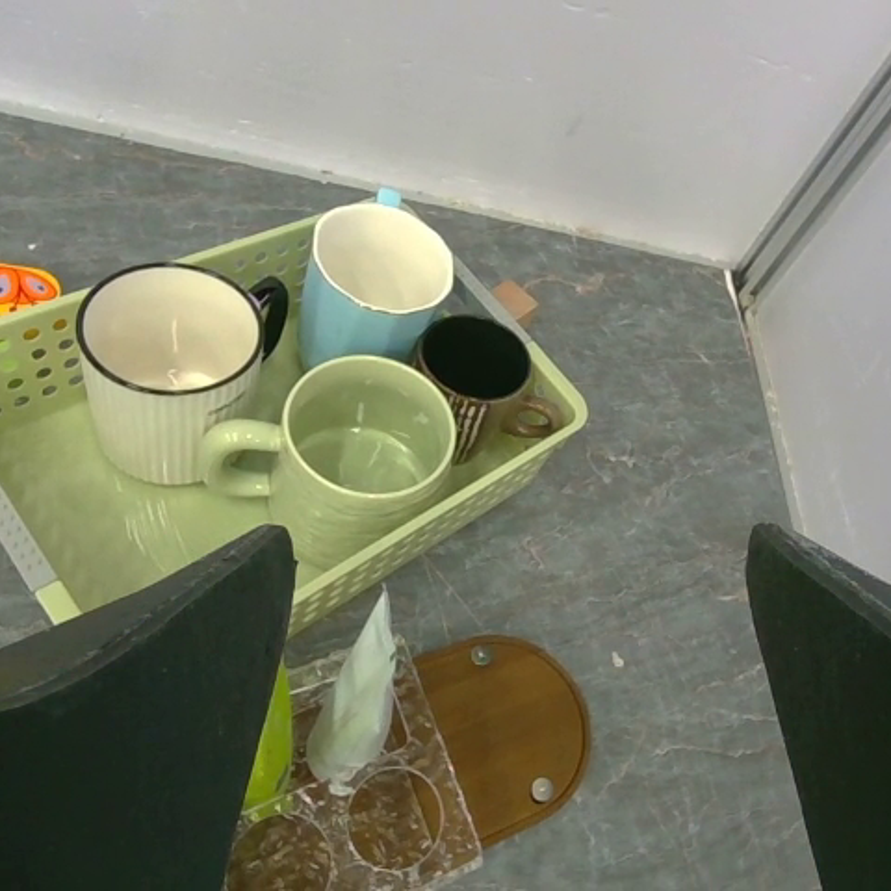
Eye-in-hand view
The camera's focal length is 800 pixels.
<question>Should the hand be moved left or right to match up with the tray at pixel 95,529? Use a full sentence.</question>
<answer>Relative to my fingers, the tray at pixel 95,529 is on my left.</answer>
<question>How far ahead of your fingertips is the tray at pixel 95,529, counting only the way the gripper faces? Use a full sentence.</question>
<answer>Projected onto the approach axis, the distance from the fingertips to the tray at pixel 95,529 comes to 159 millimeters.</answer>
